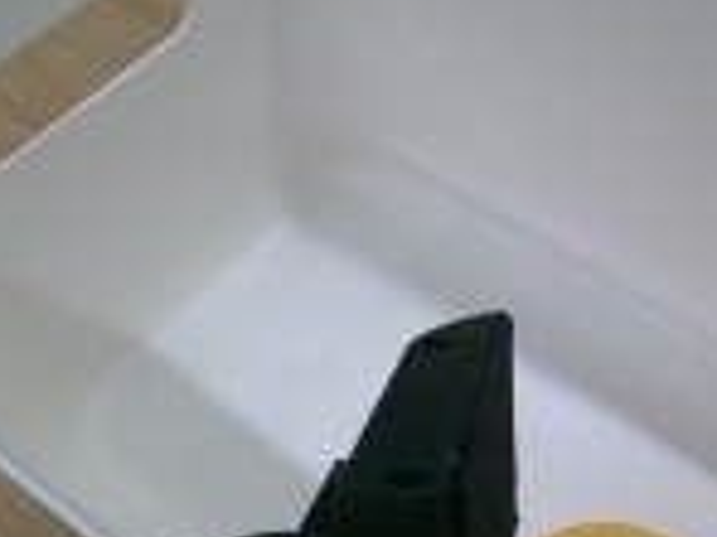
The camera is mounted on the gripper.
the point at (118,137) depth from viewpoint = 345 millimetres
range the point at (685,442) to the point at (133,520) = 171 millimetres
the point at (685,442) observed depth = 311 millimetres
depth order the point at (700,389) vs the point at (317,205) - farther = The point at (317,205)
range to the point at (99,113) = 337 millimetres
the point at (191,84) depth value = 353 millimetres
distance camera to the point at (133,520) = 340 millimetres
